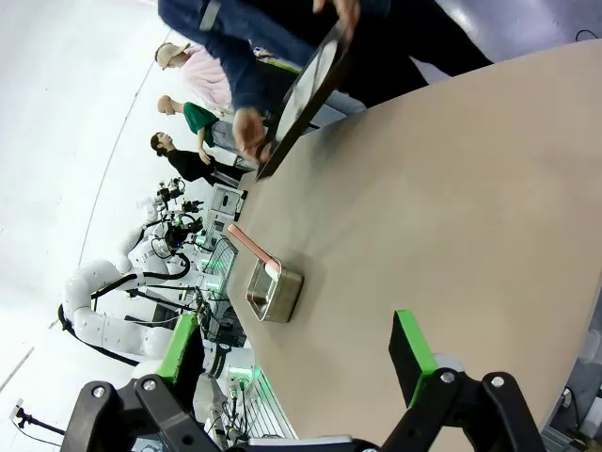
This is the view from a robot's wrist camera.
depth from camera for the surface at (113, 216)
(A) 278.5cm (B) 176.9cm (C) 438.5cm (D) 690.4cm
C
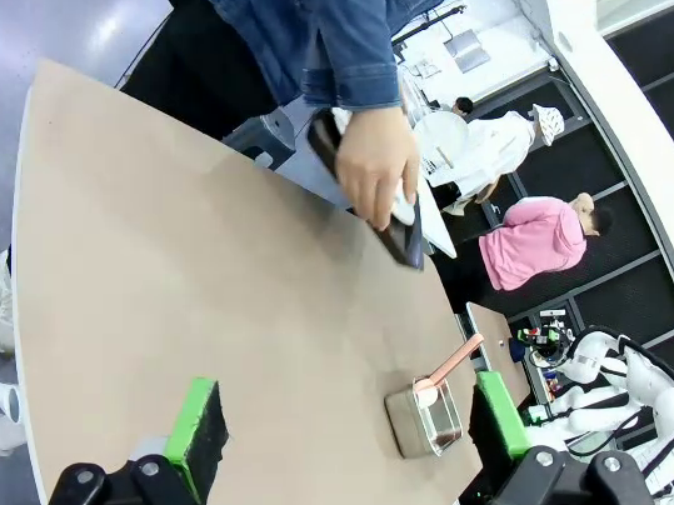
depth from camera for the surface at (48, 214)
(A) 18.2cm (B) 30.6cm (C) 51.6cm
B
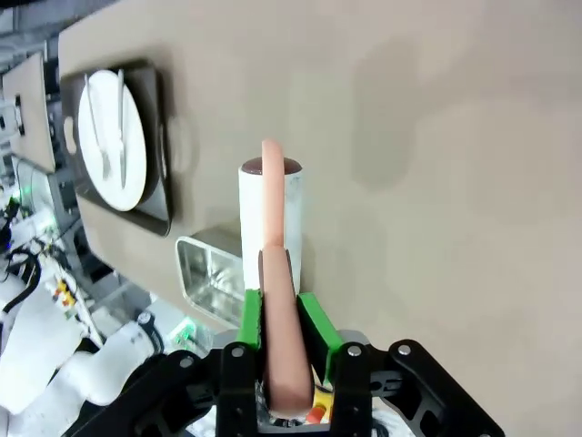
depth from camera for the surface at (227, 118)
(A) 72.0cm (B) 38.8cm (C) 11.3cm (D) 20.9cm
B
